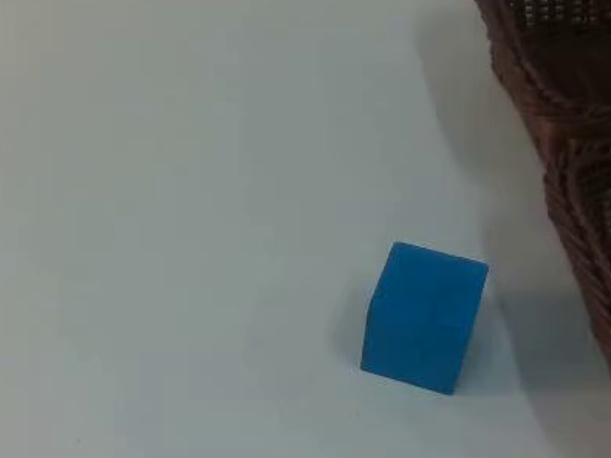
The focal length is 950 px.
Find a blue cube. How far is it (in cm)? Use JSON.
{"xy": [429, 291], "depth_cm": 46.0}
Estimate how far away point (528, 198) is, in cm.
57.4
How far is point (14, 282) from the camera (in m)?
0.540
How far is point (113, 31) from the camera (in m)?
0.699
